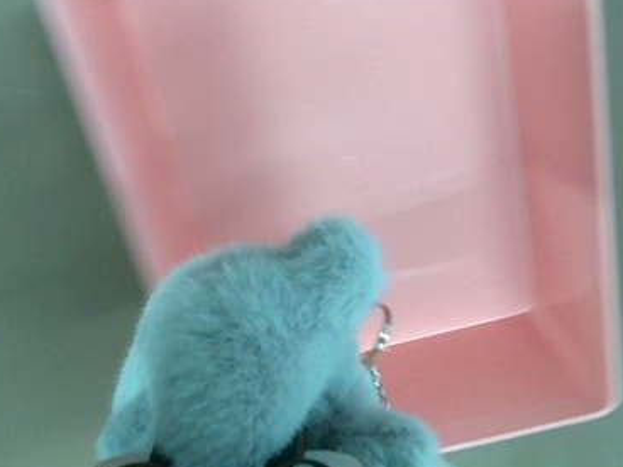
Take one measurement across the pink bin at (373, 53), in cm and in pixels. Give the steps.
Physical size ≈ 24.3 cm
Opposite edges: (131, 243), (604, 117)
Apparent size = √((604 − 131)² + (243 − 117)²) = 489 px
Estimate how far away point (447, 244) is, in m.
0.450
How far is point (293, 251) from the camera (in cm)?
15.1
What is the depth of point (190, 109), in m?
0.404
